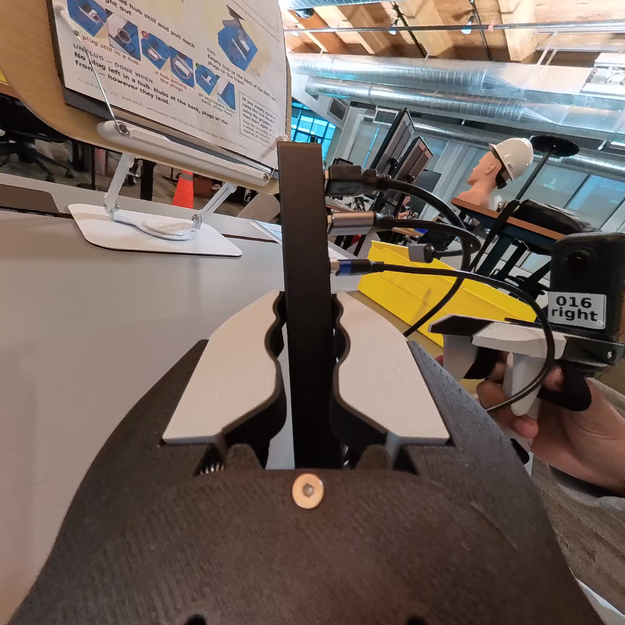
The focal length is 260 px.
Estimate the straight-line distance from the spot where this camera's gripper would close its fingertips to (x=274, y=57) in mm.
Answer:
469

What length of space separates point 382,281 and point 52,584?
0.501 metres

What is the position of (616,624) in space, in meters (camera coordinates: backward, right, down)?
(-0.213, 0.246, 0.253)

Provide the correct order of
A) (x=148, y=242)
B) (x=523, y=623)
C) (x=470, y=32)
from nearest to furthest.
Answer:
(x=523, y=623) < (x=148, y=242) < (x=470, y=32)

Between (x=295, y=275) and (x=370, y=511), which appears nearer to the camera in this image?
(x=370, y=511)

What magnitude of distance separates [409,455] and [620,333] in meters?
3.168

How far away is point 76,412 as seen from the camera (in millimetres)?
158

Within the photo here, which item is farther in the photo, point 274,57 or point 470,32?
point 470,32

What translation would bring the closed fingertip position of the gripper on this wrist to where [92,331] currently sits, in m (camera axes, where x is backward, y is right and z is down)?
(-0.070, -0.179, 0.024)

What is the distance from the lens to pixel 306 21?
4643 mm

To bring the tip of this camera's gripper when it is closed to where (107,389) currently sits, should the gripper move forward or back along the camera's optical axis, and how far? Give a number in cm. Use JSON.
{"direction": "forward", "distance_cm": 3.3}

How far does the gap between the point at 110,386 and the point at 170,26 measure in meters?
0.389

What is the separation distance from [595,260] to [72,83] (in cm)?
48.1

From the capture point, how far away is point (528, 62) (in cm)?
372.8

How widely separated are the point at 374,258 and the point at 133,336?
0.408 metres

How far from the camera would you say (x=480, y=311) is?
0.396m

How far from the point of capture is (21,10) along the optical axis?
0.218 metres

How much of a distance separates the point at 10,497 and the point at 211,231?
48.5 centimetres

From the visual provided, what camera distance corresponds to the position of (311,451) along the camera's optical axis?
0.116m

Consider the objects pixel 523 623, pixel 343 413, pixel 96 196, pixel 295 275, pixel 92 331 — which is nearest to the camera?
pixel 523 623

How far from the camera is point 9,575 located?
101 millimetres

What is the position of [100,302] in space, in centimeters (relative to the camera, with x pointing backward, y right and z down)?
(-24.6, -19.9, -0.9)

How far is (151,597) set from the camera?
0.126ft

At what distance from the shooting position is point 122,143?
10.96 inches

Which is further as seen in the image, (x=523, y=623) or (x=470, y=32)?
(x=470, y=32)

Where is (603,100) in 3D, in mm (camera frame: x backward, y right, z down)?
(-3147, 3491, -2545)

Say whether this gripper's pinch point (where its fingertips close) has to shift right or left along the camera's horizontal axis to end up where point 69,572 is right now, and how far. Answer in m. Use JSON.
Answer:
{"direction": "left", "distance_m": 0.039}
